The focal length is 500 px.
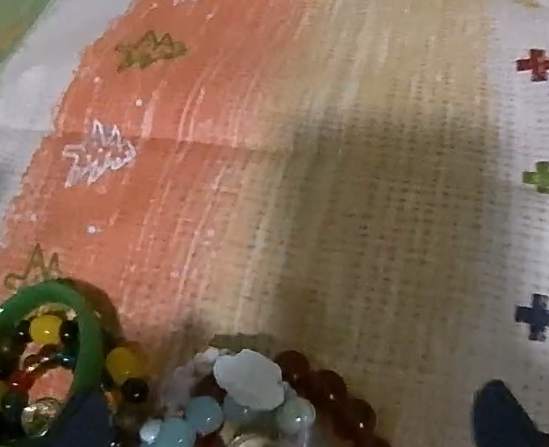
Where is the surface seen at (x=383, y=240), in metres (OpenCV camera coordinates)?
(0.038, 0.006, 0.171)

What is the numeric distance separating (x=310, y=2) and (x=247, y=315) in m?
0.169

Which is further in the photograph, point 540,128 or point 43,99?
point 43,99

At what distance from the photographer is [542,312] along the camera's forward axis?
14.4cm

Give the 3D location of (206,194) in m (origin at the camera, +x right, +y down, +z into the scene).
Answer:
(-0.027, -0.012, 0.196)

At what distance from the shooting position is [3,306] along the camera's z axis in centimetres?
18.6

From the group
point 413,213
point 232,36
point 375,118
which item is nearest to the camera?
point 413,213

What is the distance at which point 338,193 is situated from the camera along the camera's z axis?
184 millimetres

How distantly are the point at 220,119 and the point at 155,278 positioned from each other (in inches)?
2.99

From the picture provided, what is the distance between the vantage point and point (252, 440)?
0.482 feet

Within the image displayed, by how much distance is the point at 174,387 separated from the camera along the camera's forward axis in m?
0.159

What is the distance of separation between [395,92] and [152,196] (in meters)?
0.110

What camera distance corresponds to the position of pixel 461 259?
16.0cm

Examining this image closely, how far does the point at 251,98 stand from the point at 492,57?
0.111 m

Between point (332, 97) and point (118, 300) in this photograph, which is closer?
point (118, 300)

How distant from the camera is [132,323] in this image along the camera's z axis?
17.6cm

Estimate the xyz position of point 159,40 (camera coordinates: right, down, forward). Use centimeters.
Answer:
(-6.3, -10.0, 25.3)

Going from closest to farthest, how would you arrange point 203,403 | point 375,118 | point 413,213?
point 203,403, point 413,213, point 375,118

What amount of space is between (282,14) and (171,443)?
207 mm

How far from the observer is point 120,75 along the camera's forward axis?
0.245 metres

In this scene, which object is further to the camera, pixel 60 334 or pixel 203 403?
pixel 60 334

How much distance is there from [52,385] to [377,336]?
0.123m

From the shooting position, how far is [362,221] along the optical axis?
0.176 metres
